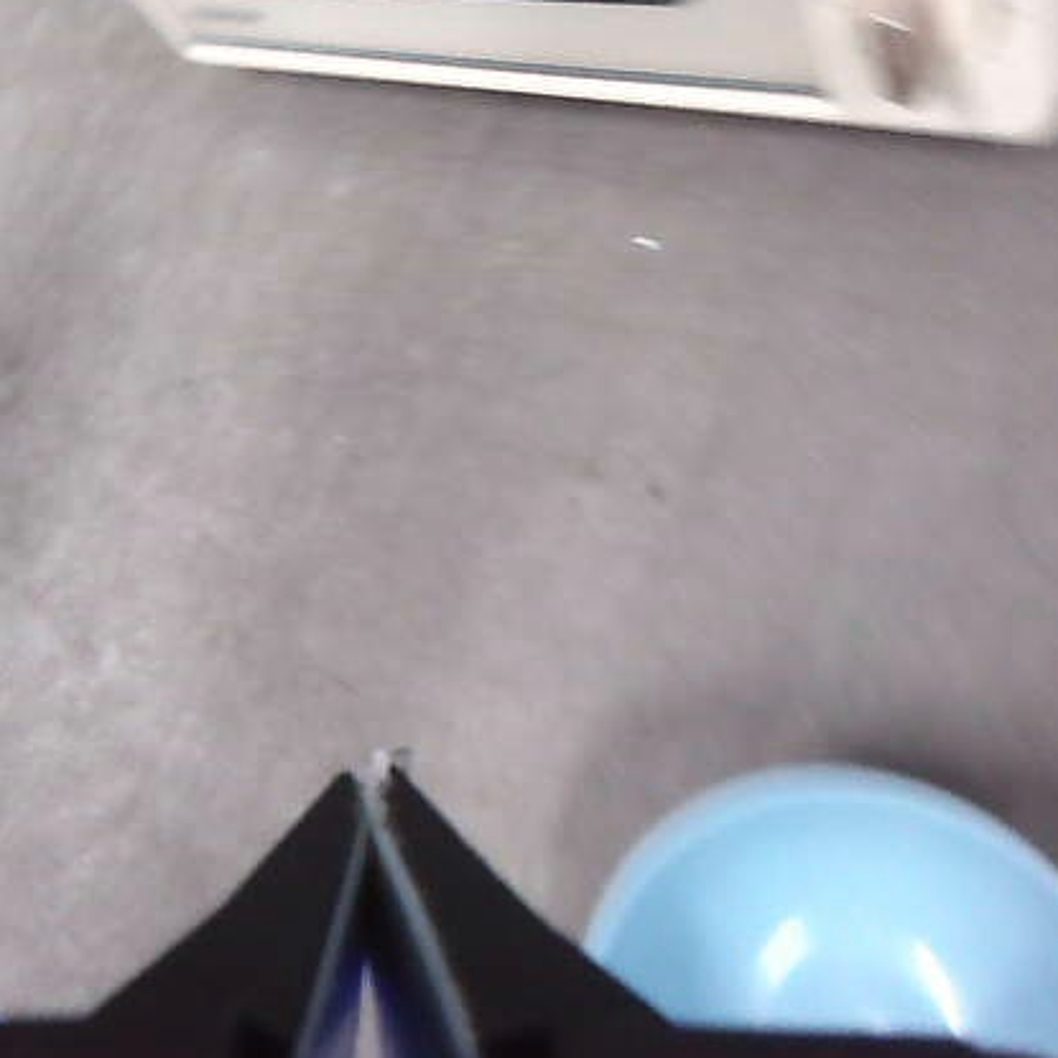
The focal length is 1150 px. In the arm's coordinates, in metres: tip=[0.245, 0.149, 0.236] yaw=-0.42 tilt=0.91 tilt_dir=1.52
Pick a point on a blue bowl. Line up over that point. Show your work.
Blue bowl: pixel (850, 898)
Spot straight below the gripper: (702, 993)
Offset right in the picture ≈ 0.039 m
Offset up in the picture ≈ 0.022 m
Picture right, in the arm's axes = (cos(yaw), sin(yaw)) = (cos(-0.42), sin(-0.42)) = (0.913, -0.408)
Picture up, in the arm's axes = (-sin(yaw), cos(yaw)) = (0.408, 0.913)
Move = offset right · picture right + offset up · picture up = 0.039 · (0.913, -0.408) + 0.022 · (0.408, 0.913) = (0.045, 0.004) m
Target = tip + move = (0.245, 0.149) + (0.045, 0.004) = (0.290, 0.153) m
Length of the move = √(0.045² + 0.004²) = 0.045 m
Already lined up (within 0.02 m)? 0.045 ≥ 0.02, so no
